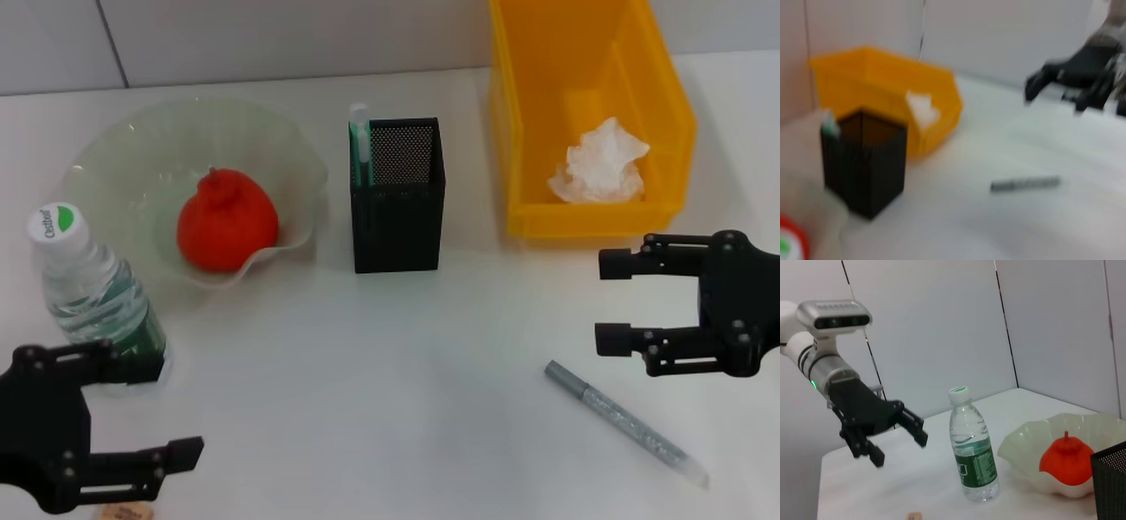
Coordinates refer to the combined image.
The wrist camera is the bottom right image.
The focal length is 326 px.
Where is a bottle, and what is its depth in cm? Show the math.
Position in the image: (972, 450)
Endpoints: (957, 387), (985, 501)
Apparent size = √((985 - 957)² + (501 - 387)²) = 117 px
Actual size ≈ 18.1 cm
Depth = focal length × actual size / apparent size = 326 × 18.1 / 117 = 50.4 cm
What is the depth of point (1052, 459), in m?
0.479
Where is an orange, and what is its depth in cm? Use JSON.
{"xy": [1064, 460], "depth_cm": 46.9}
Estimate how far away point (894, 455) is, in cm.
74.9
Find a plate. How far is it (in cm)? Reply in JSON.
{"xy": [1023, 443], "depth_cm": 58.9}
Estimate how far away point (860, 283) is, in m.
0.831
